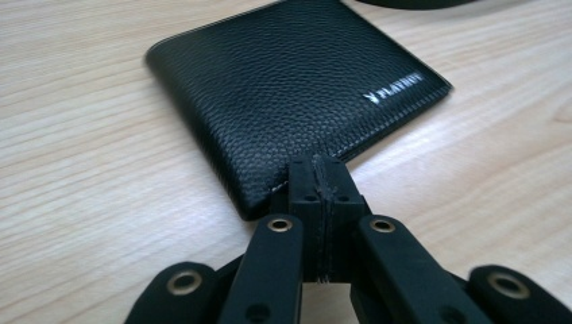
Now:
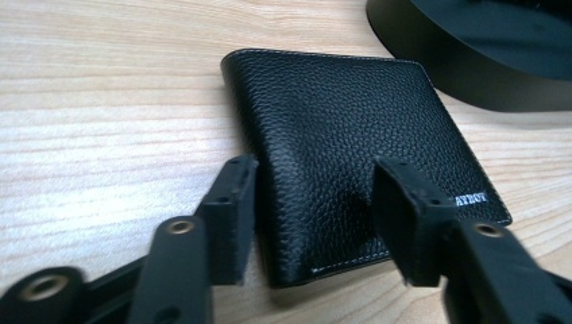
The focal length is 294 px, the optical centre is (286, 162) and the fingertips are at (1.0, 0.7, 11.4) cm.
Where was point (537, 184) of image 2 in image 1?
[490, 64]
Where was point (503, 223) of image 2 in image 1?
[441, 90]
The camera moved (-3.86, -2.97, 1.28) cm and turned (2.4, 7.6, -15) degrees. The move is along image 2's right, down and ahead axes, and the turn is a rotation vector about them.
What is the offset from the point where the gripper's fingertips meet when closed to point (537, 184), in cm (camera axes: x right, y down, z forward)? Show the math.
In image 1: (490, 64)
Lens distortion: small
Without the rotation = (490, 64) rotated by (-2.4, -7.6, 15) degrees = (450, 131)
Shift in x = 450 - 537 = -87 px
Pixels from centre = 450 - 286 = 164 px
Depth = (focal length * move right - pixels from centre * move ahead) / shift = (294 * (-3.86) - 164 * 1.28) / (-87) = (-1134.84 - 209.92) / (-87) = -1344.76 / (-87) = 15.5 cm
Right of the camera ≈ 13.4 cm
Down from the camera ≈ 1.2 cm
Offset = (right, down, depth) - fingertips = (13.4, 1.2, 15.5) - (1.0, 0.7, 11.4) = (12.4, 0.5, 4.1) cm
Between the fingers? no
